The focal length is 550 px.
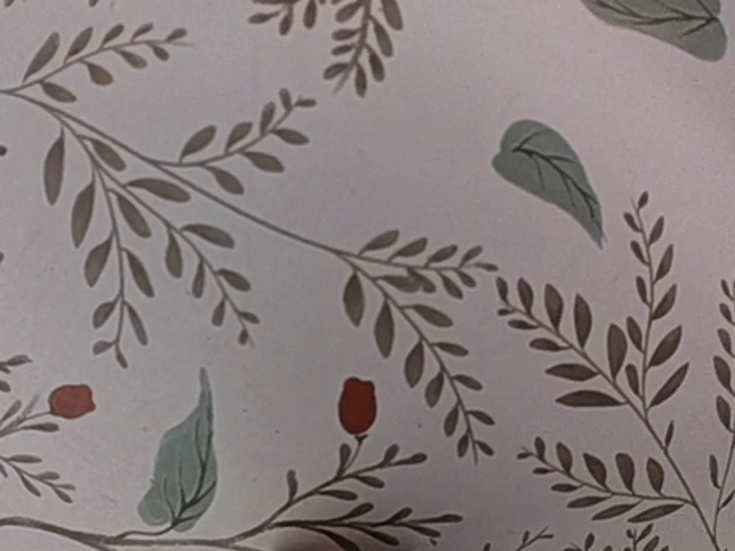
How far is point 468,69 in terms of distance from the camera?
0.079 meters

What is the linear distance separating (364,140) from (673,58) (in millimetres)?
56

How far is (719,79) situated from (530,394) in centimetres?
6.6

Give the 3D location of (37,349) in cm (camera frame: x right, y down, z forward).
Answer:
(-5.7, 1.3, 8.3)

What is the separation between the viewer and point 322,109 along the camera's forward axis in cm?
7.9

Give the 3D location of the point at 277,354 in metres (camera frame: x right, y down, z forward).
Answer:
(-0.014, 0.012, 0.084)

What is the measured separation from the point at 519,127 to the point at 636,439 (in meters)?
0.059

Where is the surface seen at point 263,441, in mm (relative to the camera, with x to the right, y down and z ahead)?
(-17, 27, 86)

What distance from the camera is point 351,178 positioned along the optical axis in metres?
0.081

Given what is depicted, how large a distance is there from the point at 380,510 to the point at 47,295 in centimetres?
6.8

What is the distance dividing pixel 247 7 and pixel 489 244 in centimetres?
5.2

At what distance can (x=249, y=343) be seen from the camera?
8.4cm

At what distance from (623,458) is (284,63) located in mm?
89

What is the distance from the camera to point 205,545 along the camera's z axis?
0.291 feet

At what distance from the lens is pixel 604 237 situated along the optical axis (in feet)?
0.273

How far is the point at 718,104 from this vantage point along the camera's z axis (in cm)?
8.1

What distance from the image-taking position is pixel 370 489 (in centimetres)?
8.8

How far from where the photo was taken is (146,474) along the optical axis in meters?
0.086
